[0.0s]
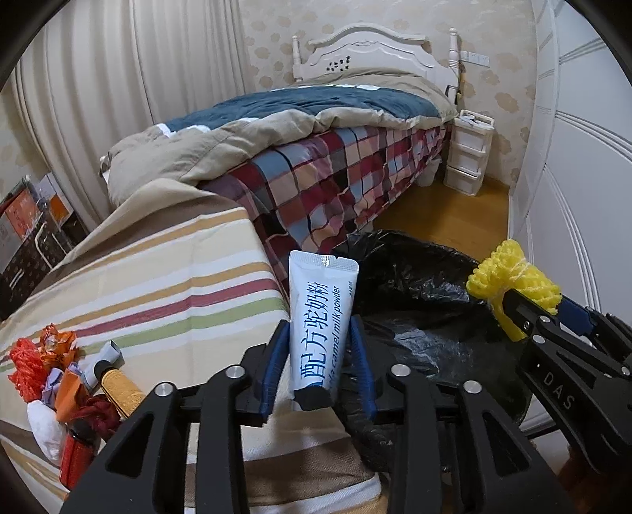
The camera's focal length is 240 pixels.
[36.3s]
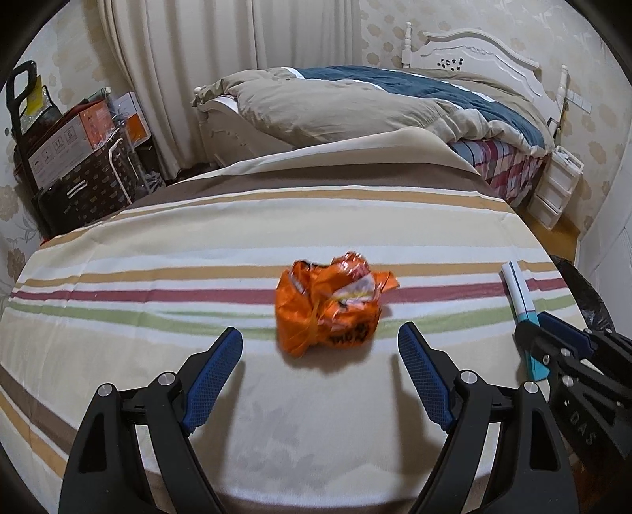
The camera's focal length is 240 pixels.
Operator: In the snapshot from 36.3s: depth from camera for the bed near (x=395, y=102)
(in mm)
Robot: 304
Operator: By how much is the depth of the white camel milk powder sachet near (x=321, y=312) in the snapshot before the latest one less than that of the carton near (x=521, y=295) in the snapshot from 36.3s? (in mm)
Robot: 24
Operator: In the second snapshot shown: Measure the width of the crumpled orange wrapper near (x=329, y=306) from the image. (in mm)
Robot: 52
